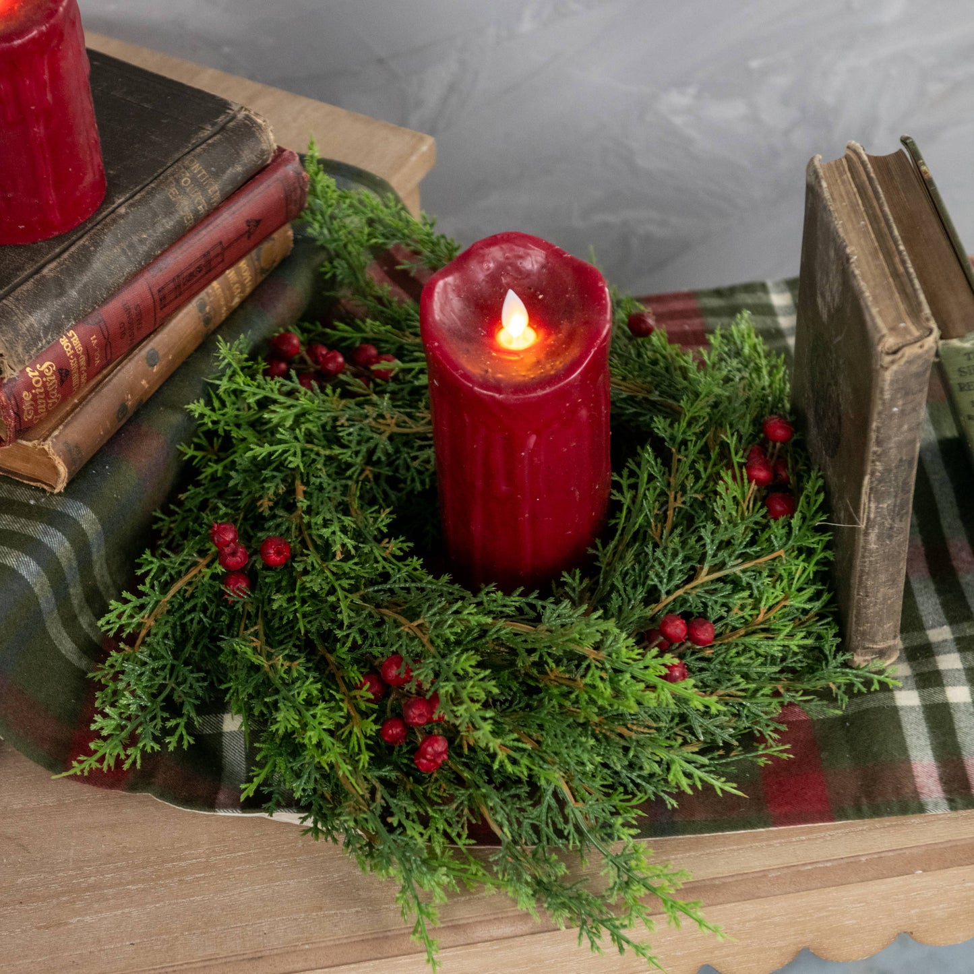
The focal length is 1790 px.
Input: need width of the second red candle located at column 519, row 408
Output: Width-wise, the second red candle located at column 519, row 408 comes in at 6.8 cm.
Input: The tan hardcover book located at column 867, row 368: how long?
Output: End to end, the tan hardcover book located at column 867, row 368 spans about 20.0 cm.
Input: Can you tell whether the melted wax top of candle located at column 544, row 301 is broader than 4.4 cm?
Output: Yes.
